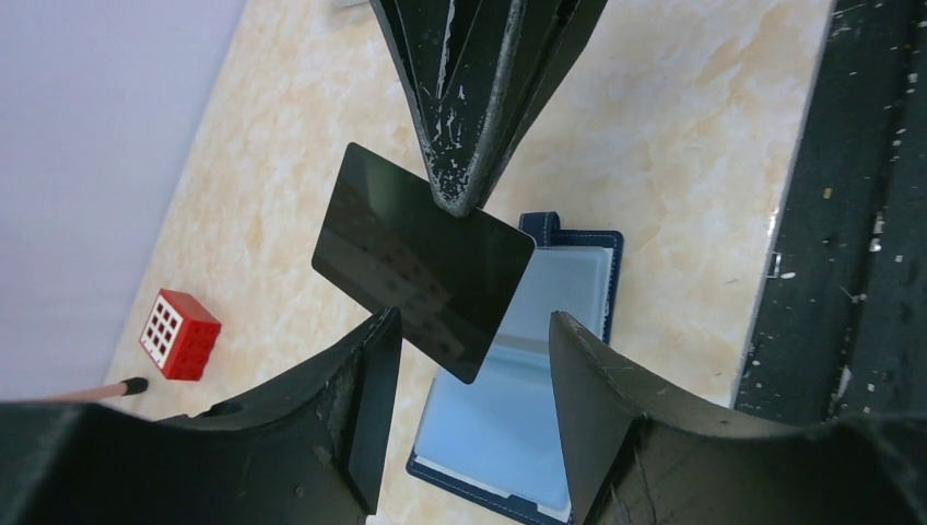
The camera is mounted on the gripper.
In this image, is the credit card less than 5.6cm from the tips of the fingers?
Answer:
yes
